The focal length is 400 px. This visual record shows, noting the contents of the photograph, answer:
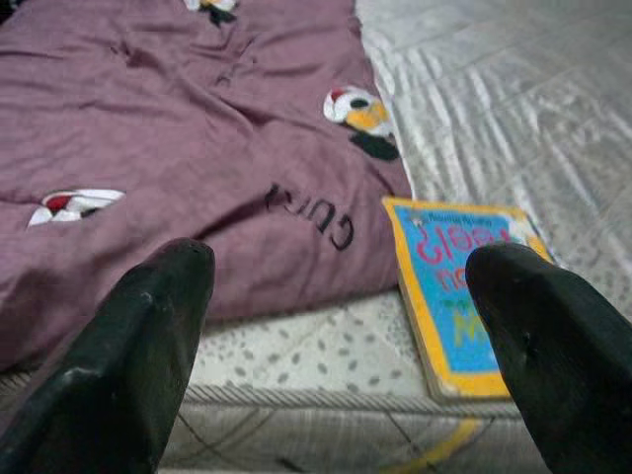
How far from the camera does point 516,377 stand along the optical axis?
0.266 ft

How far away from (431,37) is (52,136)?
609 millimetres

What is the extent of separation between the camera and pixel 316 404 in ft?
0.85

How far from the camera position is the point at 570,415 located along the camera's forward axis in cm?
6.5

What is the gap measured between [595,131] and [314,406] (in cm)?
55.4

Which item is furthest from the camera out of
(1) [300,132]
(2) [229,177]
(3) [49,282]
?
(1) [300,132]

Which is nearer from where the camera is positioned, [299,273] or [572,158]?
[299,273]

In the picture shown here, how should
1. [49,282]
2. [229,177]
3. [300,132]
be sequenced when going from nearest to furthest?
[49,282]
[229,177]
[300,132]

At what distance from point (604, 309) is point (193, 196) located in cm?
24.6

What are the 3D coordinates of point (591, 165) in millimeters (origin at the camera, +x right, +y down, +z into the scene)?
(339, -92, 500)

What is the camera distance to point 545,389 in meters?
0.07

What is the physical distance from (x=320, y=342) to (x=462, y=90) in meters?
0.46

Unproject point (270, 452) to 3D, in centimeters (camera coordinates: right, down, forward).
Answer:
(-3.2, 13.9, 26.1)

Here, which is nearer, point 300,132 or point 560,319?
point 560,319

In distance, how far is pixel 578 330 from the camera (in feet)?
0.21

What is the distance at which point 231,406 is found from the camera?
0.830ft

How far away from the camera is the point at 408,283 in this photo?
1.029ft

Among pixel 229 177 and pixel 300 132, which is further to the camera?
pixel 300 132

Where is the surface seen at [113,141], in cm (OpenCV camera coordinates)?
(-18.7, -8.8, 36.5)

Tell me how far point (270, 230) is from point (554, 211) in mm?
325

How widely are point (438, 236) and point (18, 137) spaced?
38.1 cm

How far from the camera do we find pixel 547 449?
72 millimetres

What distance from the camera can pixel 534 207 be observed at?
0.43 m
